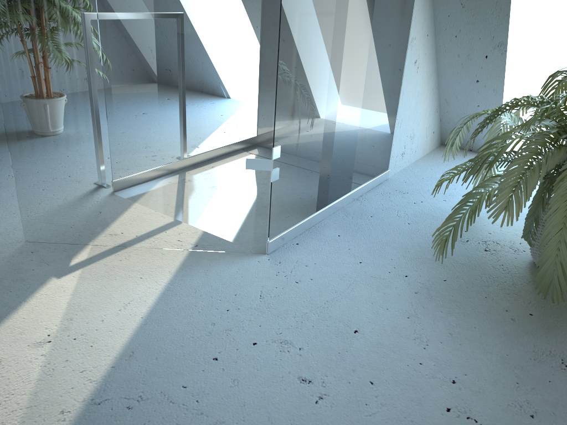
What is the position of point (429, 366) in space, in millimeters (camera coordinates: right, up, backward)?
(446, -470, -1501)

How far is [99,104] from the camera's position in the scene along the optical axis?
180cm

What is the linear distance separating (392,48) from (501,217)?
3.43 ft

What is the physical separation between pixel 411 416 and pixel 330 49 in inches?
55.5

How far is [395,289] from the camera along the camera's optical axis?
6.16ft

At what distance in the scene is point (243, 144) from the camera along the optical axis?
187 cm

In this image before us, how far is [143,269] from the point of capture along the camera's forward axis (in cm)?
190

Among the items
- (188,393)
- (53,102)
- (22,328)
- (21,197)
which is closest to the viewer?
(188,393)

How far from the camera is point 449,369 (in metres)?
1.49

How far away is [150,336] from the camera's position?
1.55 metres

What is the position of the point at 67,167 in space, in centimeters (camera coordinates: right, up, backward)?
(-84, 17, -190)

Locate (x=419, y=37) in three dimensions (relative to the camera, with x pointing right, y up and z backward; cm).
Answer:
(77, 99, -278)

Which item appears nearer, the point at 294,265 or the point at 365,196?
the point at 294,265

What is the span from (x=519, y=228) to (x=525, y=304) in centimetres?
73

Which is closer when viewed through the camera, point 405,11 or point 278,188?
point 278,188

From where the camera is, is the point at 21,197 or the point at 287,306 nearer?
the point at 287,306

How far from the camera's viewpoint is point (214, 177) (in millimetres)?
1921

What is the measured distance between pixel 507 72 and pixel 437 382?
2239mm

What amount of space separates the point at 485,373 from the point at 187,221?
1.21 meters

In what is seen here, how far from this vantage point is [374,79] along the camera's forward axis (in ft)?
8.00

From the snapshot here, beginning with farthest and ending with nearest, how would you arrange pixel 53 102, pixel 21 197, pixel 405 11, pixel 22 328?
pixel 405 11 > pixel 21 197 > pixel 53 102 > pixel 22 328

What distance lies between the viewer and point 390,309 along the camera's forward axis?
1.76 metres

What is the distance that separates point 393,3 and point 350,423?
6.37ft
